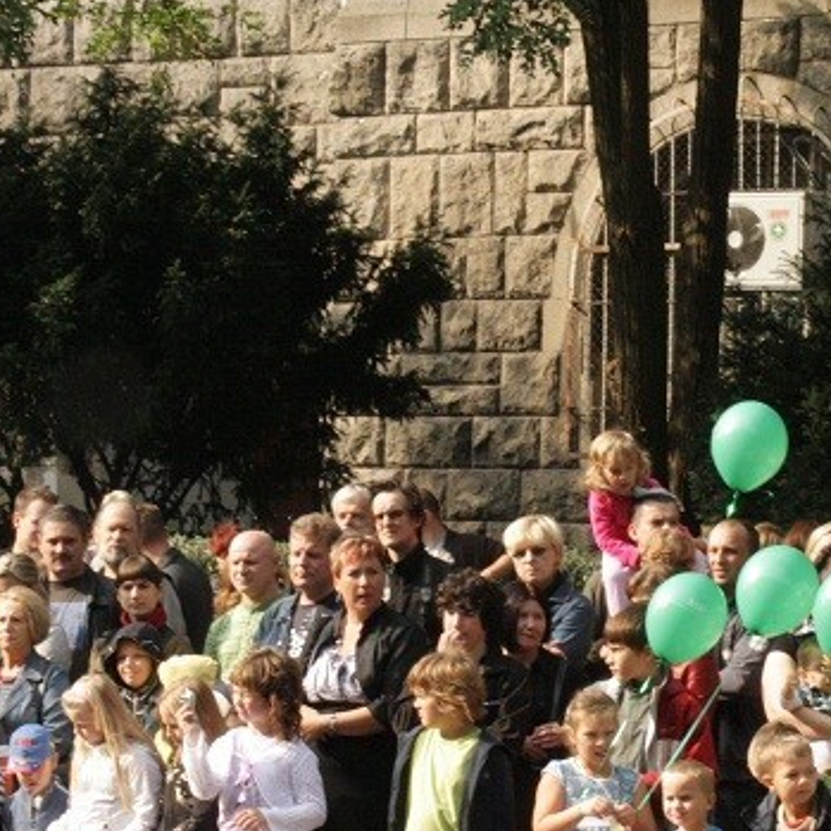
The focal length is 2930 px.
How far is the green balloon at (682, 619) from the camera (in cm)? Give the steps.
Edge pixels: (687, 571), (687, 663)
Real span ≈ 30.9 cm
Span in pixels = 663 - 571 = 92 px
Depth = focal length * real span / span in pixels = 2930 * 30.9 / 92 = 984.1 cm
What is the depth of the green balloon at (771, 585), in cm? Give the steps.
Edge pixels: (776, 545), (776, 637)
Real span ≈ 31.1 cm
Span in pixels = 637 - 545 = 92 px
Depth = focal length * real span / span in pixels = 2930 * 31.1 / 92 = 990.5 cm
